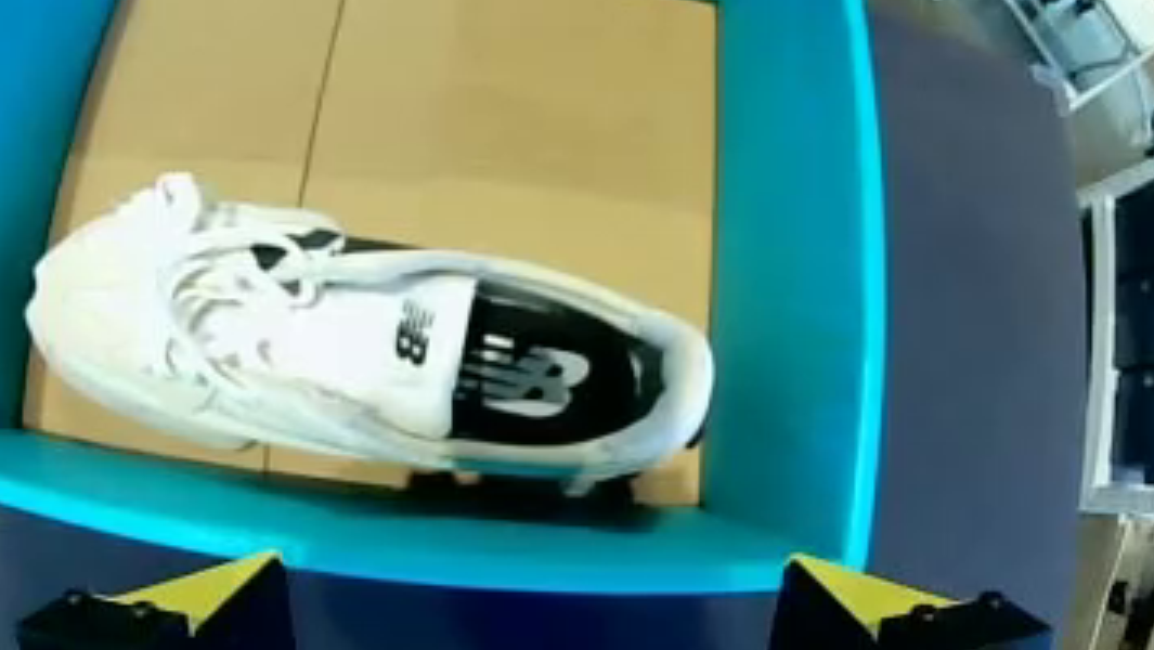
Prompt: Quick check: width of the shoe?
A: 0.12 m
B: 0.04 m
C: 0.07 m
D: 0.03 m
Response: C: 0.07 m

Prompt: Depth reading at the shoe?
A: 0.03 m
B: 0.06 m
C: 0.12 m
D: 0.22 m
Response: D: 0.22 m

